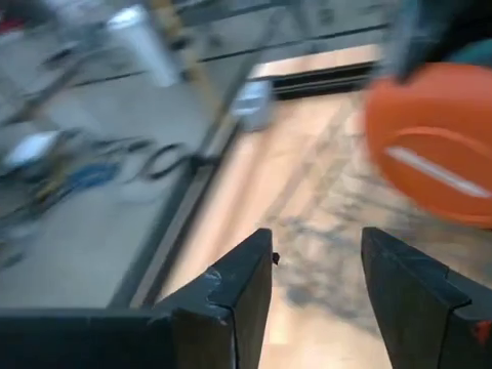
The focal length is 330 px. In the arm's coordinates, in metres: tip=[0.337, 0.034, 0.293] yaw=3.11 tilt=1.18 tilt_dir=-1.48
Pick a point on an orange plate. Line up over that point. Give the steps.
Orange plate: at (481, 145)
Going straight down, the gripper lands: below the picture
Gap right in the picture ≈ 0.106 m
Gap up in the picture ≈ 0.126 m
Picture right, in the arm's axes = (cos(yaw), sin(yaw)) = (cos(3.11), sin(3.11)) = (-1.000, 0.032)
Picture up, in the arm's axes = (-sin(yaw), cos(yaw)) = (-0.032, -1.000)
Move = gap right × picture right + gap up × picture up = 0.106 × (-1.000, 0.032) + 0.126 × (-0.032, -1.000) = (-0.110, -0.123) m
New position = tip + move = (0.337, 0.034) + (-0.110, -0.123) = (0.227, -0.089) m
Length of the move = √((-0.110)² + (-0.123)²) = 0.165 m
Lined up before moving (within 0.02 m)? 0.165 ≥ 0.02, so no
